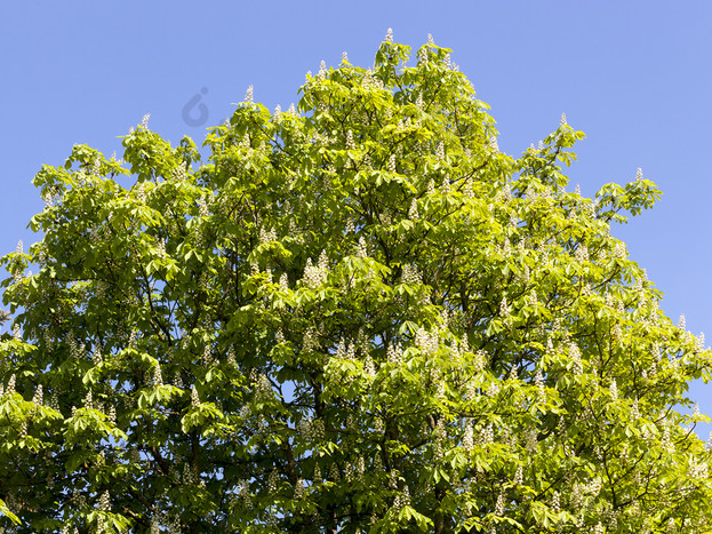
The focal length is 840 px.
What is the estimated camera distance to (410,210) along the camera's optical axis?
45.8 ft

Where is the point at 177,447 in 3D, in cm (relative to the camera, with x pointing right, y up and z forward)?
(-313, -317, 1484)

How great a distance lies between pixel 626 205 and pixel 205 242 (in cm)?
898

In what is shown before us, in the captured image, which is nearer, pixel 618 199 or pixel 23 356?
pixel 23 356

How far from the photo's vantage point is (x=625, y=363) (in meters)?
14.5

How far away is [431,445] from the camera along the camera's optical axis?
1281cm

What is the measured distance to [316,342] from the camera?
44.2 feet

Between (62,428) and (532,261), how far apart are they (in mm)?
8282

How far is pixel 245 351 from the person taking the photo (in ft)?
49.4

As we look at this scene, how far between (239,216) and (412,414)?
5243mm

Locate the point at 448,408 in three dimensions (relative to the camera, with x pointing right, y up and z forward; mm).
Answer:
(1352, -2070, 12325)

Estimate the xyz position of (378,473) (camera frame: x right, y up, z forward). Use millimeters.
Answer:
(357, -3232, 13187)

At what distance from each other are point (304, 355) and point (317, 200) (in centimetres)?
314

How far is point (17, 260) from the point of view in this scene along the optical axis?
15732 mm

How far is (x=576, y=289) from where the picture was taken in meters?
14.7

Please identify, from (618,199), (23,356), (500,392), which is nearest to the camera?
(500,392)

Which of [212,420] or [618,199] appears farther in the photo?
[618,199]

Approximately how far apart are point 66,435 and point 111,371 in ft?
6.63

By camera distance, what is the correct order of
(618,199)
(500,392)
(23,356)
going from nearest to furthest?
1. (500,392)
2. (23,356)
3. (618,199)

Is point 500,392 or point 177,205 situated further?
point 177,205

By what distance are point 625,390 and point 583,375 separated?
6.40 ft

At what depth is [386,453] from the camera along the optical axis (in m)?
13.9

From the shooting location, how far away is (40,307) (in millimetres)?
15488
